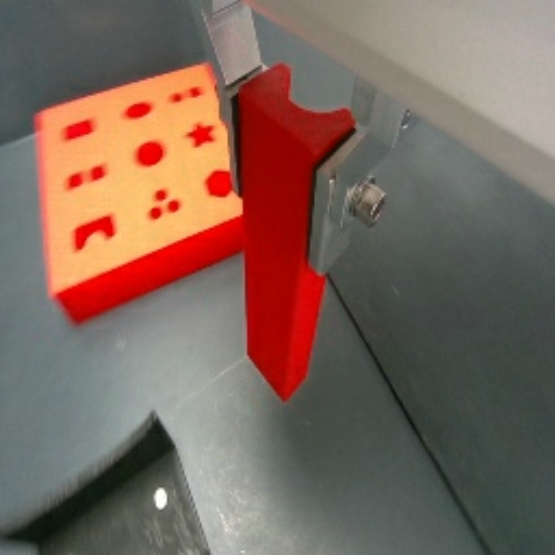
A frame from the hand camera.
So how far away from us is the spot at pixel <469, 128> in this picture, in inches? Digits only.
2.5

What's the range from the camera to the spot at pixel <367, 382>, in inches? Digits only.
13.7

What's the distance to the spot at pixel <293, 272> from the camera position, in inches? Digits only.
6.2

I'm wondering how far the spot at pixel <360, 291> is from the spot at pixel <478, 165>. Give it in inches. Digits only.
5.5

distance from the spot at pixel <469, 128> to the spot at pixel <293, 272>, in inches? Digits only.
3.9

Looking at this photo, is the spot at pixel <360, 291> or the spot at pixel <475, 200> farther from where the picture was taken?
spot at pixel <360, 291>

Estimate how far from the lens the spot at pixel <402, 181> is. Give it in inches. Digits only.
13.4

the camera and the spot at pixel <478, 165> more than 17 inches apart?
nope

